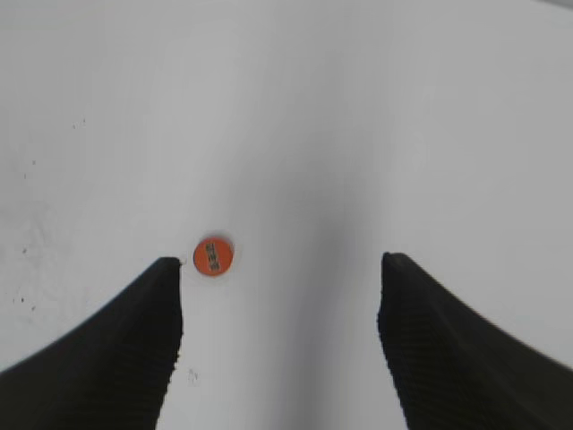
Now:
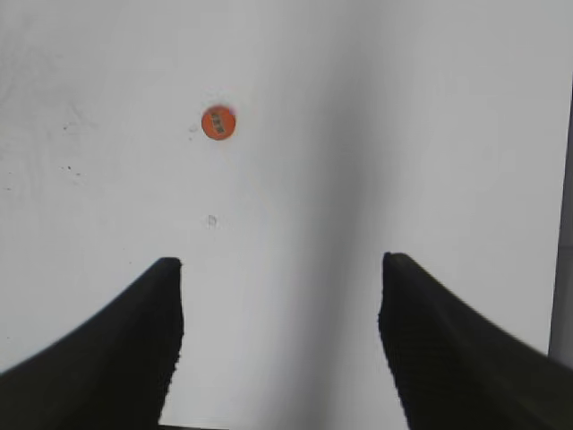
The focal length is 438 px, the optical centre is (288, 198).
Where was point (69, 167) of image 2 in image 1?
[22, 300]
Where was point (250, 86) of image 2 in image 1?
[252, 214]
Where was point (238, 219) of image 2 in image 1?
[226, 374]
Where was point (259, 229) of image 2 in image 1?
[250, 389]
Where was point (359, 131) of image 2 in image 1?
[372, 273]
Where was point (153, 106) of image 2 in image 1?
[137, 230]
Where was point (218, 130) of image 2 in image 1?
[212, 265]
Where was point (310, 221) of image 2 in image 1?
[312, 381]
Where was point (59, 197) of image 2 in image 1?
[3, 337]
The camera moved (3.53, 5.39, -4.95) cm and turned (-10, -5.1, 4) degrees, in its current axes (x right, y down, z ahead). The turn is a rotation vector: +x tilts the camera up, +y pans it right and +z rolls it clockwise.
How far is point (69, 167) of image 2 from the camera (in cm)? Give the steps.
In image 1: (22, 300)
Lens distortion: small
Without the rotation = (22, 300) rotated by (10, 5.1, -4) degrees = (84, 234)
Shift in y = 234 - 167 = 67 px
Pixels from centre = 234 - 198 = 36 px
Depth = (focal length * move down - pixels from centre * move ahead) / shift = (438 * 5.39 - 36 * (-4.95)) / 67 = (2360.82 - (-178.2)) / 67 = 2539.02 / 67 = 37.9 cm
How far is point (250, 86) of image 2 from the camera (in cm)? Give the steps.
In image 1: (252, 214)
Lens distortion: small
Without the rotation = (252, 214) rotated by (10, 5.1, -4) degrees = (290, 138)
Shift in y = 138 - 86 = 52 px
Pixels from centre = 138 - 198 = -60 px
Depth = (focal length * move down - pixels from centre * move ahead) / shift = (438 * 5.39 - (-60) * (-4.95)) / 52 = (2360.82 - 297) / 52 = 2063.82 / 52 = 39.7 cm
